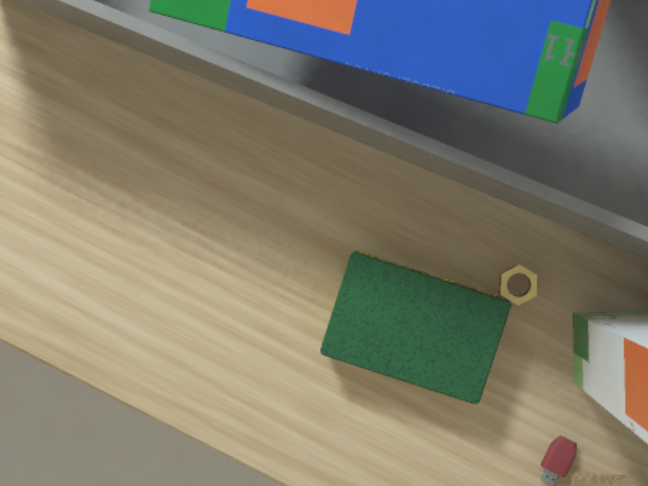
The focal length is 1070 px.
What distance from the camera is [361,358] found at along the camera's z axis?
0.56 m

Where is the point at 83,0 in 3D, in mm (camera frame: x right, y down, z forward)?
(-106, -106, 473)

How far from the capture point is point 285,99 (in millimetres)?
501

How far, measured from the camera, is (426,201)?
585 mm

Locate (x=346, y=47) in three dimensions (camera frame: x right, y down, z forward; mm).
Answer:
(9, -80, 439)

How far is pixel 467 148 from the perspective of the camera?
581mm

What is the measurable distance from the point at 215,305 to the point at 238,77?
15.3cm

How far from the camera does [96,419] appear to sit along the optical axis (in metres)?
1.31

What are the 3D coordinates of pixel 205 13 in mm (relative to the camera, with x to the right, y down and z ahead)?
(-50, -98, 458)

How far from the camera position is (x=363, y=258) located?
0.56 meters

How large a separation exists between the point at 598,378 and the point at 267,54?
9.68 inches

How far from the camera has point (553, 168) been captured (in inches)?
22.76

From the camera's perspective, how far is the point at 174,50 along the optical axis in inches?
19.16

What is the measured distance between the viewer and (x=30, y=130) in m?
0.60
